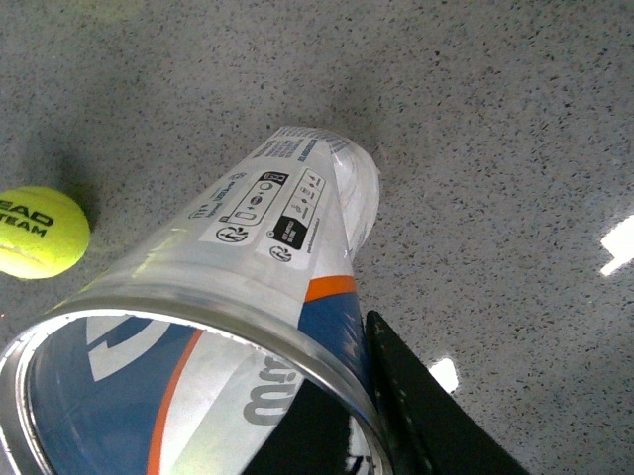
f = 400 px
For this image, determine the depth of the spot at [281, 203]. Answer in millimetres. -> 97 millimetres.
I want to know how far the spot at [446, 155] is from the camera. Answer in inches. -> 9.7 inches.
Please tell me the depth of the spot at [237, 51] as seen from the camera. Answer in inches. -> 10.3 inches.
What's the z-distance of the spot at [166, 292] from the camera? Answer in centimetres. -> 6.5 centimetres.
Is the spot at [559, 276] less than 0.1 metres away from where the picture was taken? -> No.
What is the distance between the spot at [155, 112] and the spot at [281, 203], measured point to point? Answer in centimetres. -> 23.4 centimetres.
